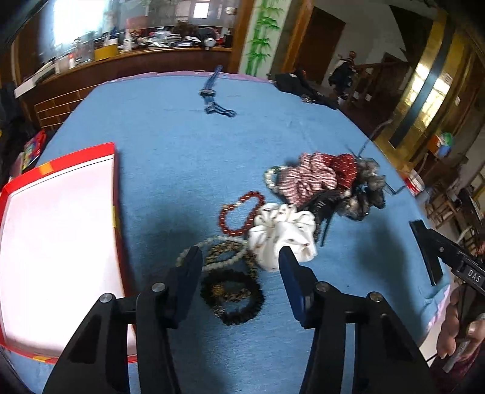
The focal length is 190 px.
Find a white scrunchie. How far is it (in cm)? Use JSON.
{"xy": [280, 226], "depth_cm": 16.0}
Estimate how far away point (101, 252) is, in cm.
15.1
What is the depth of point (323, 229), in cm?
23.6
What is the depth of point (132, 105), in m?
0.34
